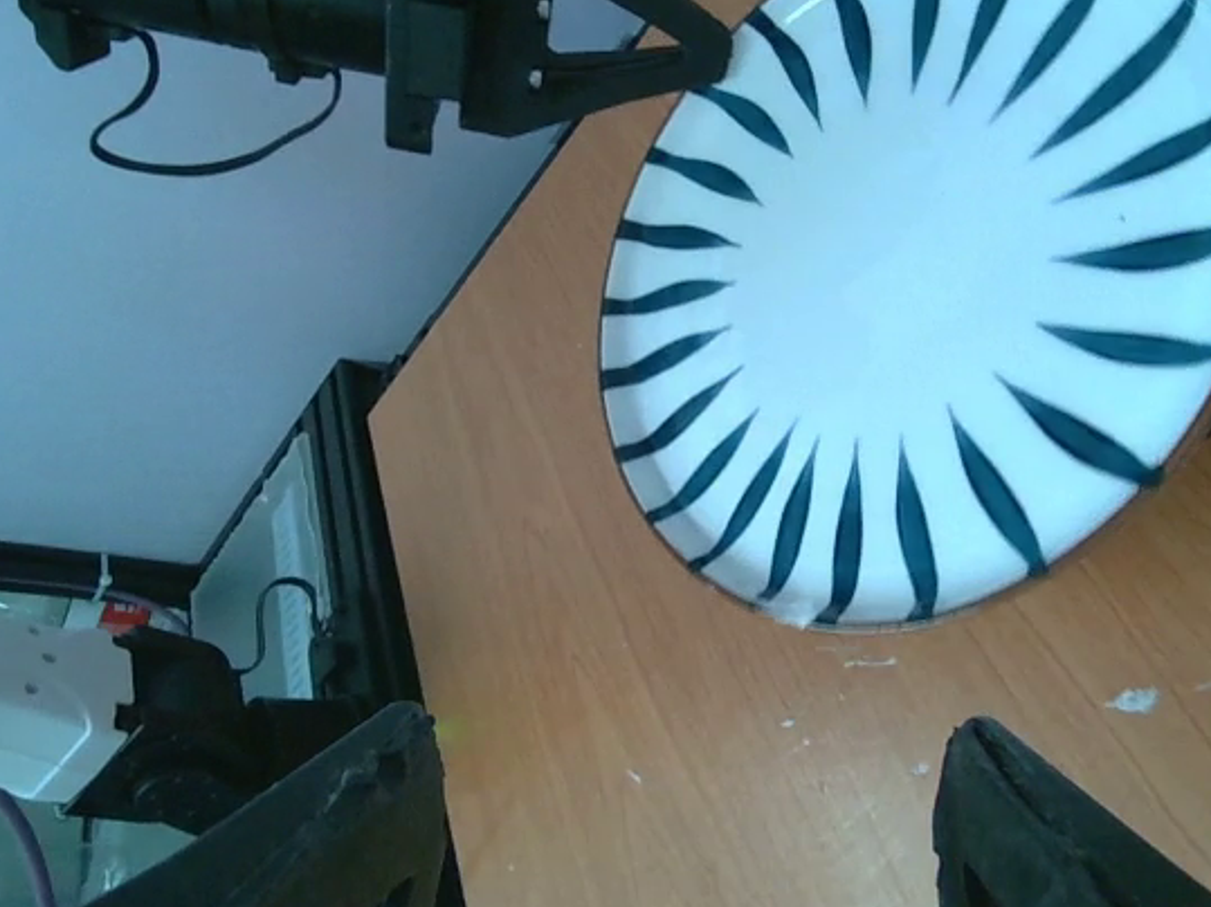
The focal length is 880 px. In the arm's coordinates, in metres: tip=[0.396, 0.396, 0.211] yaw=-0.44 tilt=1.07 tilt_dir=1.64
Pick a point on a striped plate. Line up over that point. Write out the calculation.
Striped plate: pixel (940, 270)
Where the gripper would land: (1206, 774)
Offset right in the image ≈ -0.025 m
Offset up in the image ≈ 0.136 m
Image right, in the arm's axes = (cos(yaw), sin(yaw)) = (cos(-0.44), sin(-0.44)) = (0.905, -0.426)
Image up, in the arm's axes = (-sin(yaw), cos(yaw)) = (0.426, 0.905)
Move = offset right × image right + offset up × image up = -0.025 × (0.905, -0.426) + 0.136 × (0.426, 0.905) = (0.035, 0.134) m
New position = tip + move = (0.396, 0.396) + (0.035, 0.134) = (0.431, 0.530) m
Length of the move = √(0.035² + 0.134²) = 0.138 m
Lined up already (within 0.02 m)? 0.138 ≥ 0.02, so no
